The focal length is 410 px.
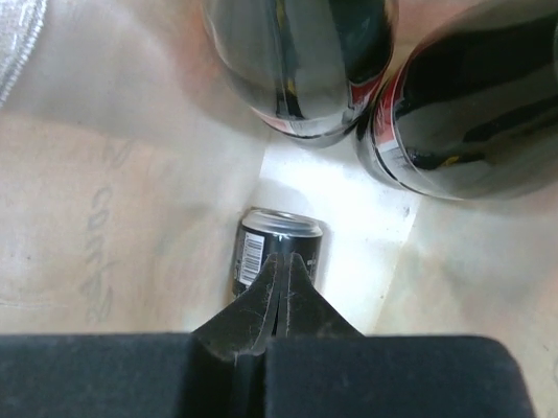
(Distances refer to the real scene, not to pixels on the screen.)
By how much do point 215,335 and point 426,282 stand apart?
206mm

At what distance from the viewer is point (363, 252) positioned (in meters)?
0.308

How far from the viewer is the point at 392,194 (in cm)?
30.2

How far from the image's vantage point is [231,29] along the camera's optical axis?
0.111m

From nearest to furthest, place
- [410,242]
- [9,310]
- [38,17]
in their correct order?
[38,17] < [9,310] < [410,242]

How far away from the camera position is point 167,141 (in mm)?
167

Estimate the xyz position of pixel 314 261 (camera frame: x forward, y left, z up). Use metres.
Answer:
(0.279, -0.024, -0.036)

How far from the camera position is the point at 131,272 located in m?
0.165

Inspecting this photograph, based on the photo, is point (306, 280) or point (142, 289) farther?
point (142, 289)

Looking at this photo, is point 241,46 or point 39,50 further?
point 241,46

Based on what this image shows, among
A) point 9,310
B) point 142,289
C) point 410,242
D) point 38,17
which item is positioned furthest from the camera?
point 410,242

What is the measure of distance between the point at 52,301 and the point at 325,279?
21.6 centimetres

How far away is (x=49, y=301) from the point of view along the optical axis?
0.123 meters

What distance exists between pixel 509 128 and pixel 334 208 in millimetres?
219

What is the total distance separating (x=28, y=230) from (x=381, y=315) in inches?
9.97

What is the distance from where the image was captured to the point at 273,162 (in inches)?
12.20

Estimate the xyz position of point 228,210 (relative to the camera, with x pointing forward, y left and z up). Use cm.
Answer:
(26.1, 3.2, -0.1)

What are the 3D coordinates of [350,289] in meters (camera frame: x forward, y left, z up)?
(0.312, -0.055, -0.062)

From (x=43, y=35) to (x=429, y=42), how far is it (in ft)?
0.330

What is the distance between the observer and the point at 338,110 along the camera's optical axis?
0.467 feet

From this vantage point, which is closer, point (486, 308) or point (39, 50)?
point (39, 50)

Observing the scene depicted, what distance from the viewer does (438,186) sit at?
0.436 ft

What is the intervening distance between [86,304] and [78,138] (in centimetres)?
5.6
